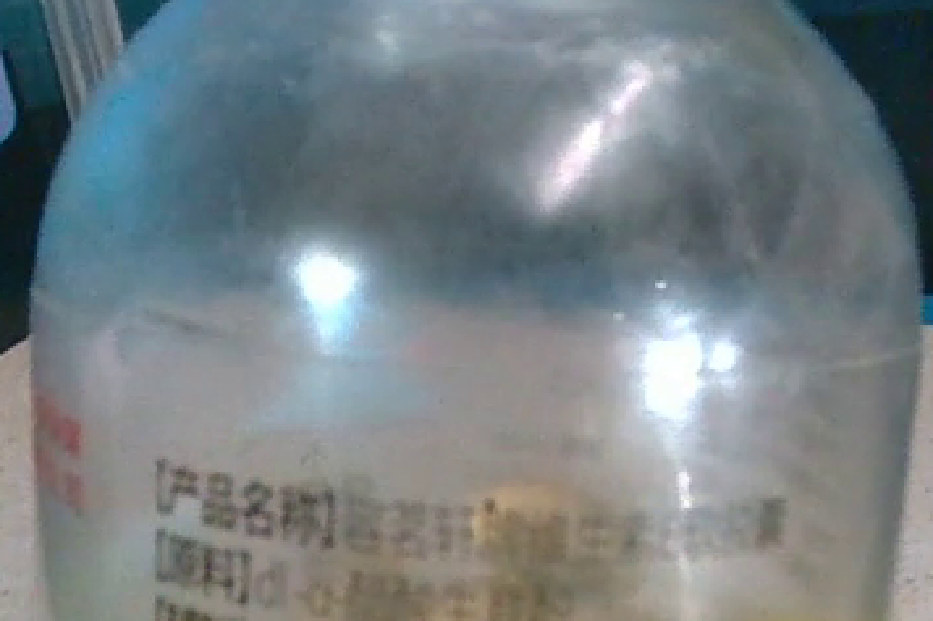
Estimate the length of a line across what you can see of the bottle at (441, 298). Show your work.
True size ≈ 5.0 cm
Edge pixels: (35, 298), (918, 298)
Apparent size = 918 - 35 = 883 px
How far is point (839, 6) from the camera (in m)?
0.589
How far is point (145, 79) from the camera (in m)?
0.056
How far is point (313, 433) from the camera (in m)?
0.048
